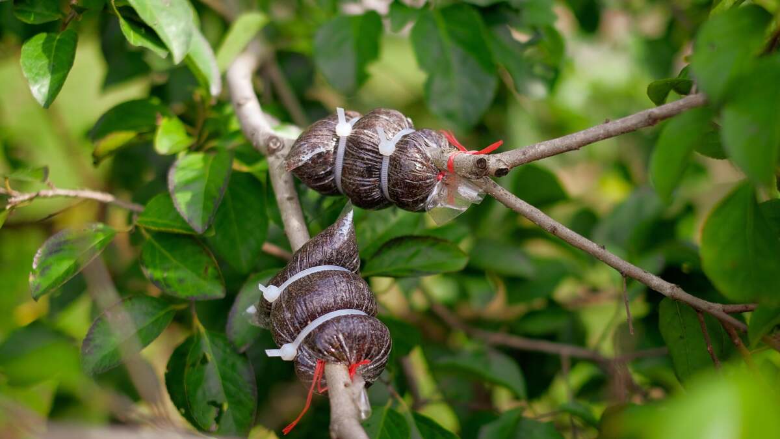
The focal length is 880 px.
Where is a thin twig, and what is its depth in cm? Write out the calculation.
Position in the image: (604, 253)
Edge pixels: (473, 181), (745, 330)
Size in the image = √((745 - 473)² + (330 - 181)²) = 310 px
True size ≈ 14.6 cm
Depth = focal length · true size / size in the image = 880 · 14.6 / 310 = 41.4 cm
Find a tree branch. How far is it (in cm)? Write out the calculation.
Position in the image: (562, 143)
Edge pixels: (441, 169), (705, 103)
Size in the image = √((705 - 441)² + (169 - 103)²) = 272 px
True size ≈ 12.2 cm
Depth = focal length · true size / size in the image = 880 · 12.2 / 272 = 39.5 cm
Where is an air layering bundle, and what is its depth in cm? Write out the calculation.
Position in the image: (381, 164)
Edge pixels: (296, 142), (478, 189)
Size in the image = √((478 - 296)² + (189 - 142)²) = 188 px
True size ≈ 9.6 cm
Depth = focal length · true size / size in the image = 880 · 9.6 / 188 = 44.9 cm
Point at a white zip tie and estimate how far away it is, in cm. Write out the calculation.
Position in the image: (293, 346)
Edge pixels: (269, 356), (359, 309)
Size in the image = √((359 - 269)² + (356 - 309)²) = 102 px
True size ≈ 4.7 cm
Depth = focal length · true size / size in the image = 880 · 4.7 / 102 = 40.5 cm
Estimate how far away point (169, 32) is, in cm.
45.9
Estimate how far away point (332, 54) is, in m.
0.62
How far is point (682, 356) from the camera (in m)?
0.45
